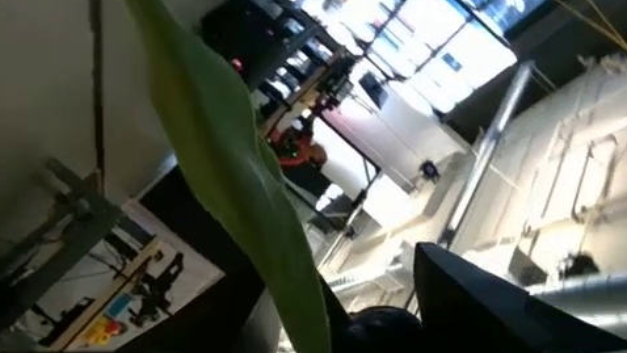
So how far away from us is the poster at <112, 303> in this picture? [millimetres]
2522
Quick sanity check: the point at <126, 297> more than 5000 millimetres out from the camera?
No.
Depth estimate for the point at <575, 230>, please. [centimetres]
317.6
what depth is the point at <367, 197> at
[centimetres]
502.6
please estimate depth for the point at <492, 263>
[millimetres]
2870
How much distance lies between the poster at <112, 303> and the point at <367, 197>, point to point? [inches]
124.0
